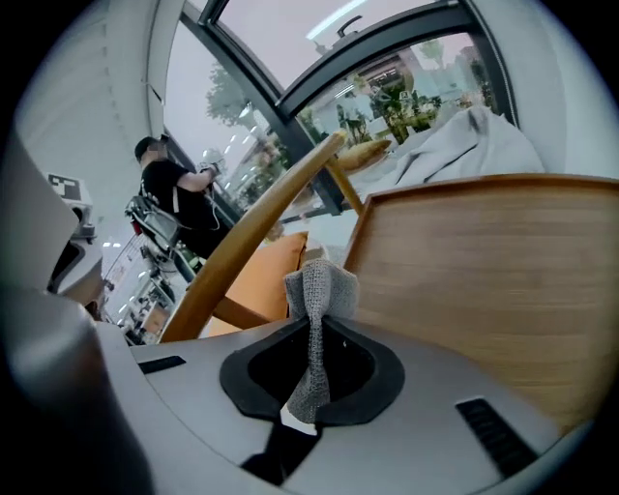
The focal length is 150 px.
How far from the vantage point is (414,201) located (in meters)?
0.197

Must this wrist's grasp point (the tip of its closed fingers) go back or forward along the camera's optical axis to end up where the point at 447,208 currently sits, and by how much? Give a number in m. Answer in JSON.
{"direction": "forward", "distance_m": 0.048}

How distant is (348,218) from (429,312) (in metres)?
0.720

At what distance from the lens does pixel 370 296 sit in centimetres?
15.2

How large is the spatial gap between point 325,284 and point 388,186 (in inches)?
24.60

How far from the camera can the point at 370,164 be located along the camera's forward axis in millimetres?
1118

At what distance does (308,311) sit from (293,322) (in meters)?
0.013

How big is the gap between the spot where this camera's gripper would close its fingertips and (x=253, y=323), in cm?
5.2

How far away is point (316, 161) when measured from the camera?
0.566 feet

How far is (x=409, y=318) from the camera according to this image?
4.48 inches

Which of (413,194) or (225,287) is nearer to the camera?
(225,287)

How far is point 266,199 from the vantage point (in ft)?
0.426

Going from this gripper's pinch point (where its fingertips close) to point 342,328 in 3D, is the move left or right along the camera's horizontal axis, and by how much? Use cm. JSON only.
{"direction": "right", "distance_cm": 2.4}

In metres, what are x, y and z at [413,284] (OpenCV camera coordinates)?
(0.100, 0.040, 0.131)

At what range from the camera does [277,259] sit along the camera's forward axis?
0.535 meters

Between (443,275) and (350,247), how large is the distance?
0.386ft

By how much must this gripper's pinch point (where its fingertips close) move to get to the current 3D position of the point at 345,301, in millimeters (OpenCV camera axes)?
(30, -10, 2)

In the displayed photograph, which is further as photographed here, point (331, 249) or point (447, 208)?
point (331, 249)

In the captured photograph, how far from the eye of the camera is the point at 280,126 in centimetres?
58.3

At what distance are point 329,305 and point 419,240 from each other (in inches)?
5.39

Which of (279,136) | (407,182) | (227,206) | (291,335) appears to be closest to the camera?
(291,335)

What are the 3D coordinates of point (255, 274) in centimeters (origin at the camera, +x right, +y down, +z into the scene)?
(-22.3, 10.7, 51.8)

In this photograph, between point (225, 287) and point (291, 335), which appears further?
point (225, 287)

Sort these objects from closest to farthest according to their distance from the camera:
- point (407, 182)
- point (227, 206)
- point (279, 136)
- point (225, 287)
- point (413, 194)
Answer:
point (225, 287)
point (413, 194)
point (407, 182)
point (279, 136)
point (227, 206)

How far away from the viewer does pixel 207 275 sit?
0.302 feet

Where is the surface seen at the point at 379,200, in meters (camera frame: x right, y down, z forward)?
(0.114, -0.080, 0.243)

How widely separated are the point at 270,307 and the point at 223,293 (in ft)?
1.054
